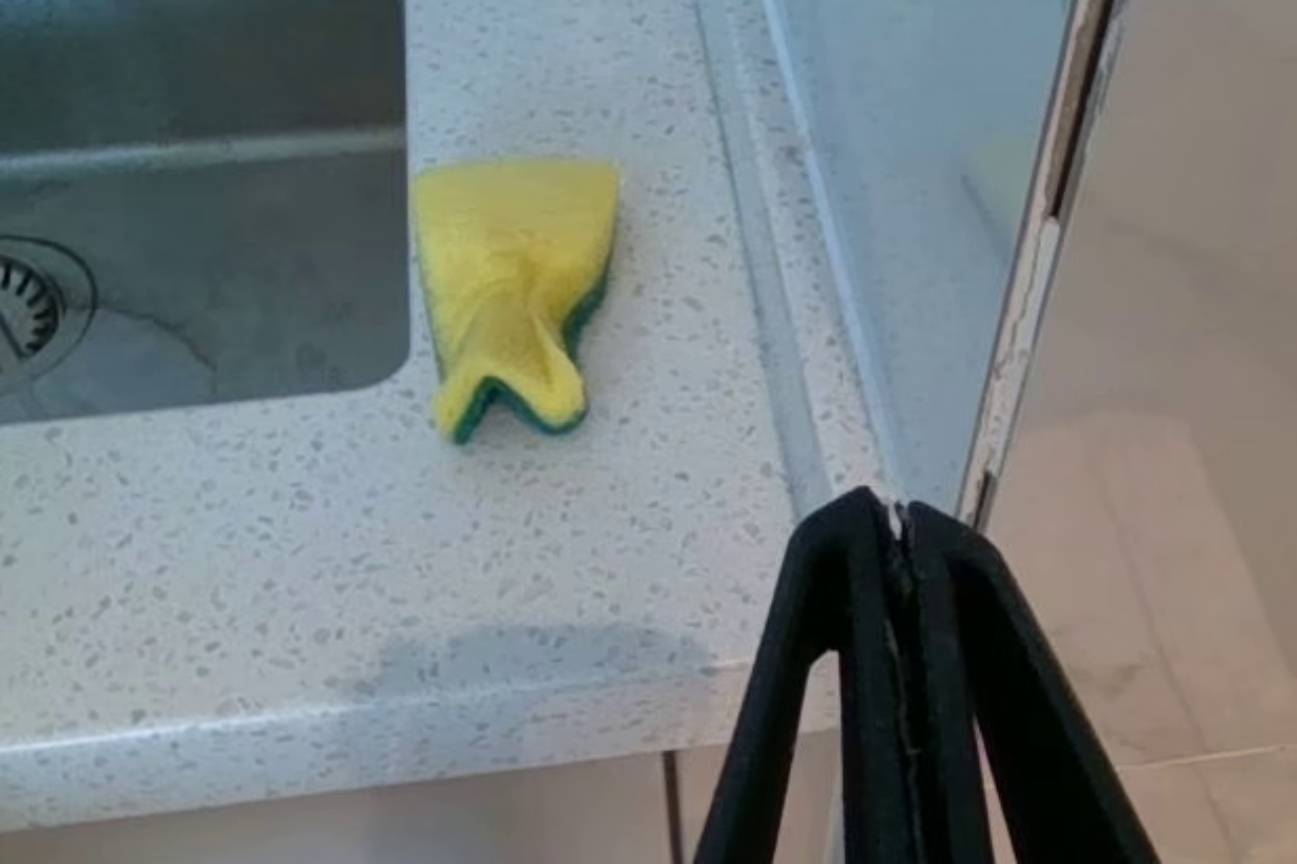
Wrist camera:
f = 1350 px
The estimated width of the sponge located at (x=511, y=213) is 47 millimetres.
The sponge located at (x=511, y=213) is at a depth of 385 millimetres.
